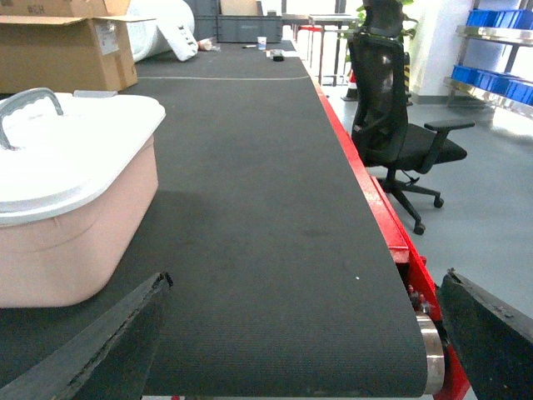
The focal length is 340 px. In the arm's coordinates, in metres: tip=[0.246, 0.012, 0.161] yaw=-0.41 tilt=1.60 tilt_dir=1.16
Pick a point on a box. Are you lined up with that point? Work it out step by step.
Box: at (75, 234)
Spot straight below the gripper: below the picture
Error right in the picture ≈ -0.197 m
Error up in the picture ≈ 0.185 m
Picture right, in the arm's axes = (cos(yaw), sin(yaw)) = (cos(-0.41), sin(-0.41)) = (0.917, -0.399)
Picture up, in the arm's axes = (-sin(yaw), cos(yaw)) = (0.399, 0.917)
Move = error right × picture right + error up × picture up = -0.197 × (0.917, -0.399) + 0.185 × (0.399, 0.917) = (-0.107, 0.248) m
Target = tip + move = (0.246, 0.012) + (-0.107, 0.248) = (0.139, 0.260) m
Length of the move = √((-0.107)² + 0.248²) = 0.270 m
Lined up (within 0.02 m)? 0.270 ≥ 0.02, so no
